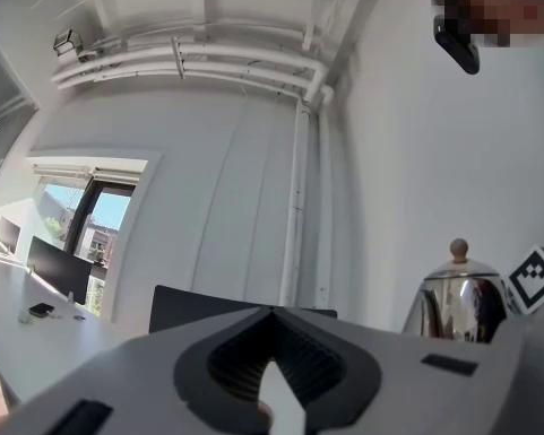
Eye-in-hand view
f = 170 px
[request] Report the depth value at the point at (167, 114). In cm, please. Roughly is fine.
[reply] about 125cm
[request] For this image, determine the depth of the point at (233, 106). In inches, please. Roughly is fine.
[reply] about 54in
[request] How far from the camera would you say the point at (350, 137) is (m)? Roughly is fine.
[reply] about 1.39m
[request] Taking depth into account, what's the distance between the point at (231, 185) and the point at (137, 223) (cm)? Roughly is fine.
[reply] about 66cm
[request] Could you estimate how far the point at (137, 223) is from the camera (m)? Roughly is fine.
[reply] about 0.92m
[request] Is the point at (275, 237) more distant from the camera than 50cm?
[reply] yes
